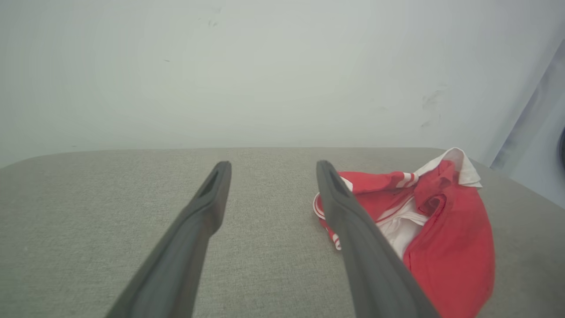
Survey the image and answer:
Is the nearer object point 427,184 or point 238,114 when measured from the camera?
point 427,184

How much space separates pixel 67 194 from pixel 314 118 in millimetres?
579

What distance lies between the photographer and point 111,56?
48.3cm

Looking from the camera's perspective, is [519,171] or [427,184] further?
[519,171]

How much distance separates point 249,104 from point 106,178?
1.230 ft

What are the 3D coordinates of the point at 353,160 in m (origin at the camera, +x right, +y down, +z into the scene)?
(0.155, 0.016, 0.465)

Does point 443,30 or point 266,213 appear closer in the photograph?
point 266,213

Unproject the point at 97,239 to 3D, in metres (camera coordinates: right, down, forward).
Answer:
(-0.204, 0.095, 0.231)

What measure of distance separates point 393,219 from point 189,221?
0.854 feet

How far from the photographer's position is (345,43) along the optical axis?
0.59m

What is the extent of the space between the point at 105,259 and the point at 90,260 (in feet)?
0.05

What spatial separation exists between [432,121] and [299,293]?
2.739 ft

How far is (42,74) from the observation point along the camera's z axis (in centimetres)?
46.3

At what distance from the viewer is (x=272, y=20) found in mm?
528

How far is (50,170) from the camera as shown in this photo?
342 mm

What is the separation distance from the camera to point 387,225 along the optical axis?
0.26 m

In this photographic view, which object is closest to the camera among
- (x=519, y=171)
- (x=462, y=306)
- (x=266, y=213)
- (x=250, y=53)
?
(x=462, y=306)

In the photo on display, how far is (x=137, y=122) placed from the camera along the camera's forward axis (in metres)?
0.56

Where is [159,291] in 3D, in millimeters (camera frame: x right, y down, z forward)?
(-32, 36, 54)

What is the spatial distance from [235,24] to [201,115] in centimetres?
24.6

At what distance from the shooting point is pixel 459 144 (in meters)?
0.88

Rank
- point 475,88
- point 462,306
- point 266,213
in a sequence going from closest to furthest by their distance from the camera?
point 462,306 → point 266,213 → point 475,88

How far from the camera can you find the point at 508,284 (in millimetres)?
238
